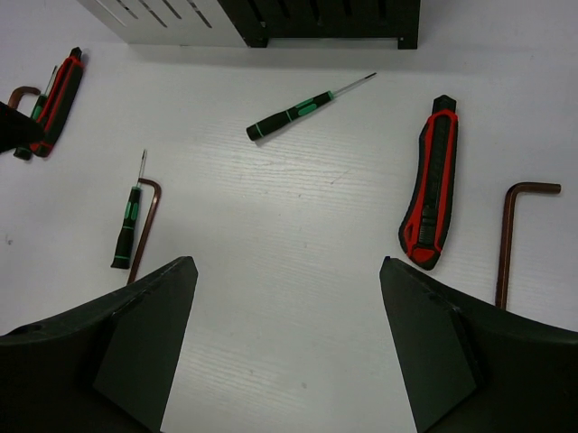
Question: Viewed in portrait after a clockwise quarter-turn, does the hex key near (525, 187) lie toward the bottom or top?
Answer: Bottom

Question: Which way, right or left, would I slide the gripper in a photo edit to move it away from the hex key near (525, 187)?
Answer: Left

